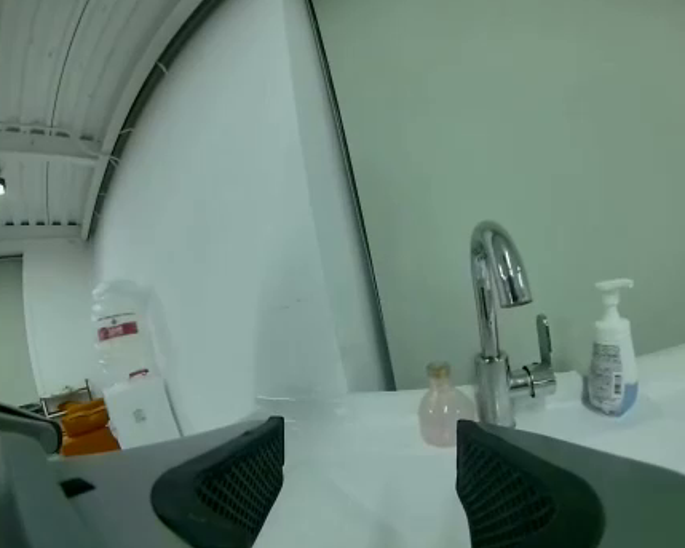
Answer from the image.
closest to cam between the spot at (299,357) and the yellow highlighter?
Not in frame.
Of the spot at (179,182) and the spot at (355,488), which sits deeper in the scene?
spot at (179,182)
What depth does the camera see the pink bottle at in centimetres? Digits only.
27.2
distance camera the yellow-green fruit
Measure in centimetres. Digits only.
Not in frame.
